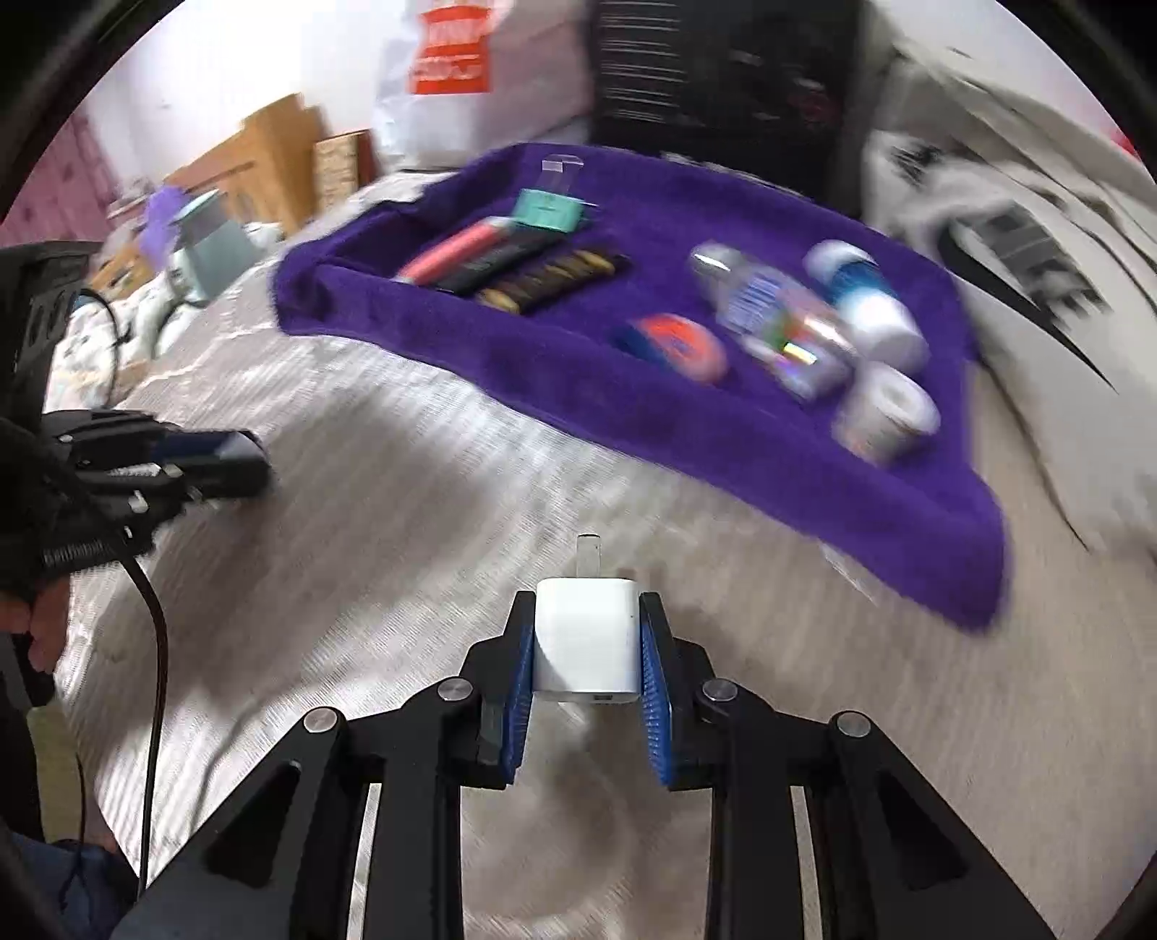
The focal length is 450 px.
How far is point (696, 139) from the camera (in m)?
0.266
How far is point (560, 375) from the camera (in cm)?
15.3
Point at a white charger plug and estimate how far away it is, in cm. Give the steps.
Pixel: (588, 639)
Opposite edges: (534, 618), (639, 618)
Apparent span = 639 - 534 = 105 px
Real span ≈ 2.5 cm
Distance = focal length · real span / apparent span = 450 · 2.5 / 105 = 10.7 cm
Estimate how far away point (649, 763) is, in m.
0.112
